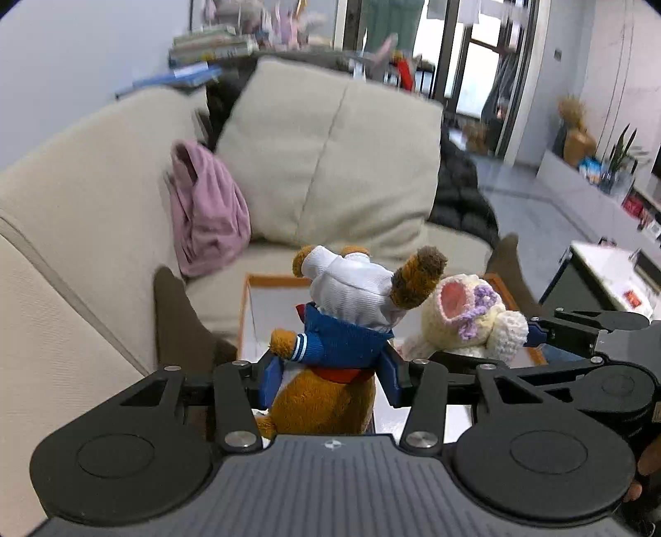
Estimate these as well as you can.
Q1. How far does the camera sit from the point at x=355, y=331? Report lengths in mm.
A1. 122mm

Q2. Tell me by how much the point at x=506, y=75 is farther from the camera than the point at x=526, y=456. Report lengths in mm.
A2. 2007mm

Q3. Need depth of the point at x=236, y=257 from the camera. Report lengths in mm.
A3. 477mm

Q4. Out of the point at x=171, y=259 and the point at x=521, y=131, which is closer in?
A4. The point at x=171, y=259

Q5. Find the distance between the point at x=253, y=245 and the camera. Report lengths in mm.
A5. 503mm

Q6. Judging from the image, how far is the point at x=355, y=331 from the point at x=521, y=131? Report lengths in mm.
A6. 3044mm

